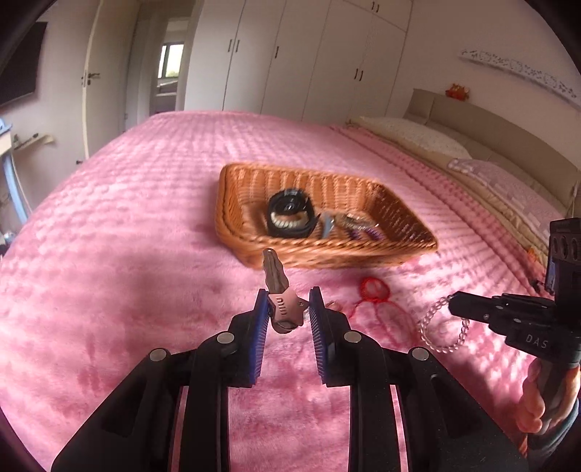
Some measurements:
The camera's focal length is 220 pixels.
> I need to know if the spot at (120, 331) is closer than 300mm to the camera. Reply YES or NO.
YES
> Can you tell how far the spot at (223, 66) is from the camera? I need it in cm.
141.8
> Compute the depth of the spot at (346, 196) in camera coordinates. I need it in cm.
38.2
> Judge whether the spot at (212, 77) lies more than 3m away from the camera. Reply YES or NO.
NO
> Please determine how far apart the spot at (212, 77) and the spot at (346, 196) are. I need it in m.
1.861
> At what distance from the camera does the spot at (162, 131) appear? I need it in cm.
62.1
